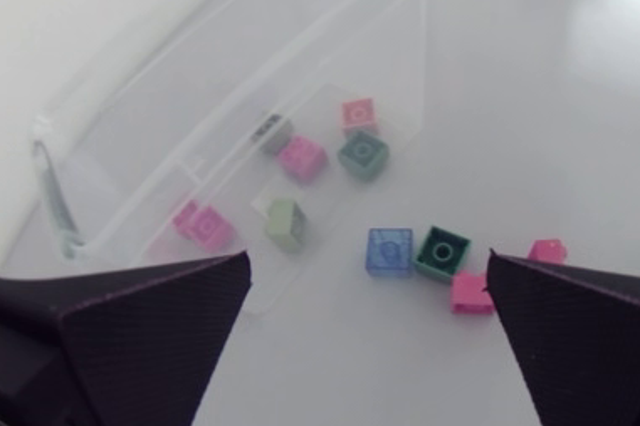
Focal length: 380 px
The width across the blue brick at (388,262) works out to 0.032m.
